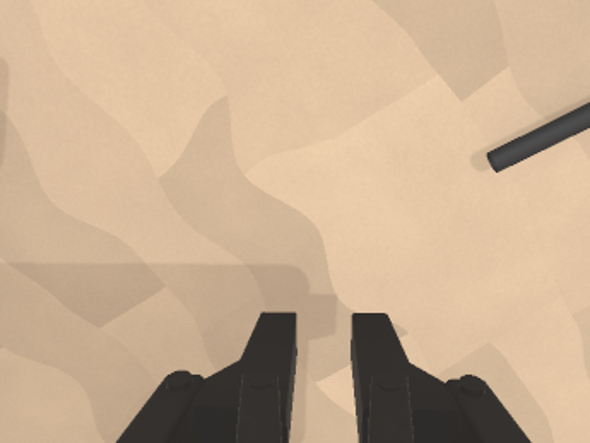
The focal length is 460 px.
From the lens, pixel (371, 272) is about 12.8 cm away.
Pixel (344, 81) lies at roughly 11.0 cm from the camera.
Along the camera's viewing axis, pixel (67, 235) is 12.7 cm out.
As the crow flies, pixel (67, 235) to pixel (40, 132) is 2.8 cm.
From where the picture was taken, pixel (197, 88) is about 11.2 cm away.
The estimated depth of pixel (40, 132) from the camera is 11.7 cm.
